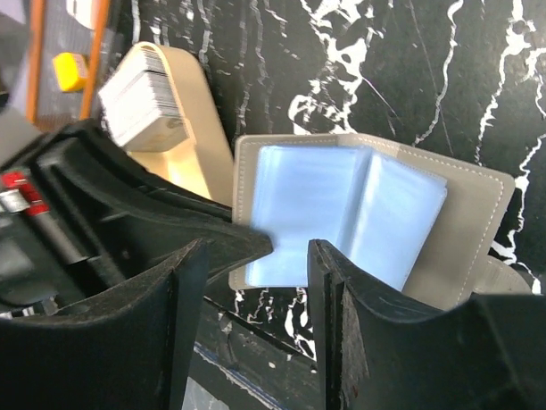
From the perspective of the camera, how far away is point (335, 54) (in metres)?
0.23

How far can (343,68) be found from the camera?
0.756 feet

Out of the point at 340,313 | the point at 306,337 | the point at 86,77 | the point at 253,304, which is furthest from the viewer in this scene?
the point at 86,77

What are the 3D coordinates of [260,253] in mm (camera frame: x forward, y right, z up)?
(205, -7, -28)

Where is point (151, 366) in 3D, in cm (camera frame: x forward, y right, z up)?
(8.0, -2.8, -3.7)

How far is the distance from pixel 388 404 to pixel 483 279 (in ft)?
0.51

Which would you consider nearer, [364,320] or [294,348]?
[364,320]

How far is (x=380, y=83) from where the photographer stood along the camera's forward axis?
21.6cm

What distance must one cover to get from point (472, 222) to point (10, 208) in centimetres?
20.2

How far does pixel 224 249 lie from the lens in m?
0.20

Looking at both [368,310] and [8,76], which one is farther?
[8,76]

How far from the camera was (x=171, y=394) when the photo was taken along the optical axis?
3.82 inches

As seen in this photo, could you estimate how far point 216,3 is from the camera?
0.959 feet

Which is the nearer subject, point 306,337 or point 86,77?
point 306,337

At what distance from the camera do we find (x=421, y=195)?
162mm

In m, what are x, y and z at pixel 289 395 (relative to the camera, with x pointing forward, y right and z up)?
(0.330, 0.016, -0.180)

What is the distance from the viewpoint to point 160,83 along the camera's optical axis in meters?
0.28

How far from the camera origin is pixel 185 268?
112mm

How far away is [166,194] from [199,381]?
324 mm

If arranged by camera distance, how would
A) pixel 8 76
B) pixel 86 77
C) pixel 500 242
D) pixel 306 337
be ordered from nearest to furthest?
pixel 8 76, pixel 500 242, pixel 306 337, pixel 86 77

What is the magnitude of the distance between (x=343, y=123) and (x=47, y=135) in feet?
0.57

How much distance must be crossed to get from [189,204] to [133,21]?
0.28 meters

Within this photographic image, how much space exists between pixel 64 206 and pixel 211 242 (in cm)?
7.3
